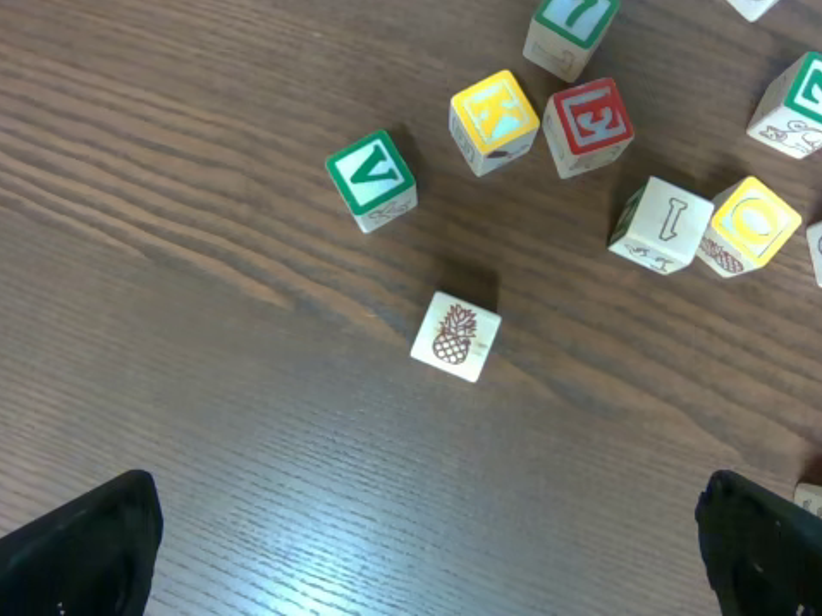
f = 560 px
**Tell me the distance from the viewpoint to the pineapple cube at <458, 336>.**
9.2 in

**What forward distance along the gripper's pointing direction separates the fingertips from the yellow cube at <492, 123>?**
7.2 in

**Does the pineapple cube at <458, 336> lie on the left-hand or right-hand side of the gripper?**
right

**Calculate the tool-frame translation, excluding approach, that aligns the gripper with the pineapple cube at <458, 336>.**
0.6 in to the right / 1.6 in down

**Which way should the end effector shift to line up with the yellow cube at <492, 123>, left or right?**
right

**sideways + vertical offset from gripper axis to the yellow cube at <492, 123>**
1.2 in to the right / 1.5 in up

